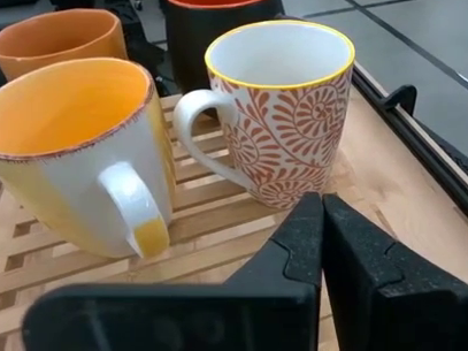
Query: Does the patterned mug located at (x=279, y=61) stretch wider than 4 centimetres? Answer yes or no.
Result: yes
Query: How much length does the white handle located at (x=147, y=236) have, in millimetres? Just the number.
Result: 47
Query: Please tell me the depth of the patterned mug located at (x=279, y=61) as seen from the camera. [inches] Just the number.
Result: 9.8
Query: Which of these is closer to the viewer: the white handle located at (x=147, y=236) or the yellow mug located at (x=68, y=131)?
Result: white handle
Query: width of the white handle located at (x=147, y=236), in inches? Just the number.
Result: 0.6
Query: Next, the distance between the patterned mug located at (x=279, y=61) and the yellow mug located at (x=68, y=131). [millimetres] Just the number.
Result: 138
